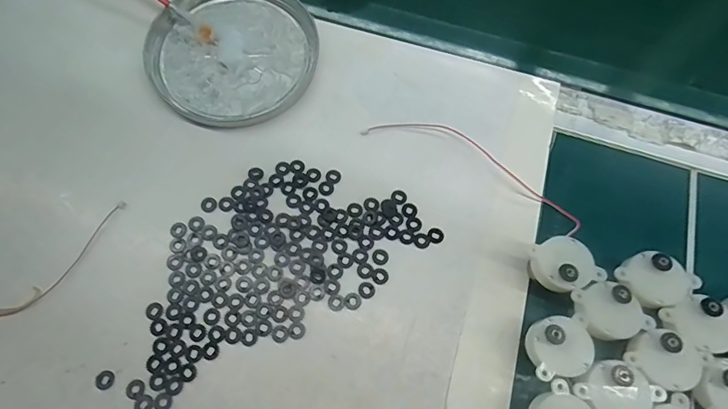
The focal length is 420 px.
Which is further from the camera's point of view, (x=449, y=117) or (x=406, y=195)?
(x=449, y=117)

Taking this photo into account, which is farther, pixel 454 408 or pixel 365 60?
pixel 365 60

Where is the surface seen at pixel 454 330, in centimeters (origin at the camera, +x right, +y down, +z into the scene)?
(5.5, 7.8, 26.7)

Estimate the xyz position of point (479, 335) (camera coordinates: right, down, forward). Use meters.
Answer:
(0.069, 0.080, 0.268)

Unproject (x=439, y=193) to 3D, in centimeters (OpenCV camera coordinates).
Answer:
(5.0, -0.7, 29.7)

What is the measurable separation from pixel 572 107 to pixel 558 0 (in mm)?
768

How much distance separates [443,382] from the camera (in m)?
0.255

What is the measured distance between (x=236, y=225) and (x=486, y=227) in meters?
0.167

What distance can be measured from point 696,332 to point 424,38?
264mm

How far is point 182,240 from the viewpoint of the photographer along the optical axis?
0.265m

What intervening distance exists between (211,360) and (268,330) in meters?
0.038

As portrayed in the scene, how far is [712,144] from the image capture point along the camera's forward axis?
1.101 ft

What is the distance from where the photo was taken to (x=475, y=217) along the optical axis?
294 millimetres

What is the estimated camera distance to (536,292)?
0.924 feet

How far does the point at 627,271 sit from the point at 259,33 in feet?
1.002

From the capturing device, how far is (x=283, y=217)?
28.0cm

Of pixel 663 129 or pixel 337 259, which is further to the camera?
pixel 663 129

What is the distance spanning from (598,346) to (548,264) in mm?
50

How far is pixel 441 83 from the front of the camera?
0.335 meters

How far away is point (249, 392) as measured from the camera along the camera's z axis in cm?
23.9

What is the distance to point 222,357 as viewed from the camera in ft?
0.808
